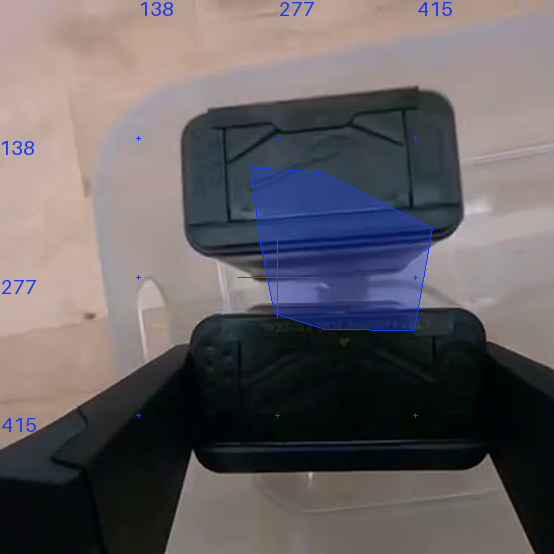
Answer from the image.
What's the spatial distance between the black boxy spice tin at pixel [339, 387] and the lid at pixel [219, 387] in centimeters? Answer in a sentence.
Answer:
Between the black boxy spice tin at pixel [339, 387] and the lid at pixel [219, 387], the distance is 2.2 cm.
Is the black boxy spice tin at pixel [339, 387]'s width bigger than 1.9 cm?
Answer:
yes
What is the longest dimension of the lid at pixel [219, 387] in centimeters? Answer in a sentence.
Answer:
Lengthwise, the lid at pixel [219, 387] comes in at around 5.3 cm.
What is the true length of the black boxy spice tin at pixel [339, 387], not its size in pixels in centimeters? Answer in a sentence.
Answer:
In real life, the black boxy spice tin at pixel [339, 387] is about 5.4 cm long.
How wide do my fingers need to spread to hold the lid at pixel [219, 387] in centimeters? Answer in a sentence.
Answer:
The lid at pixel [219, 387] is roughly 2.9 cm across.
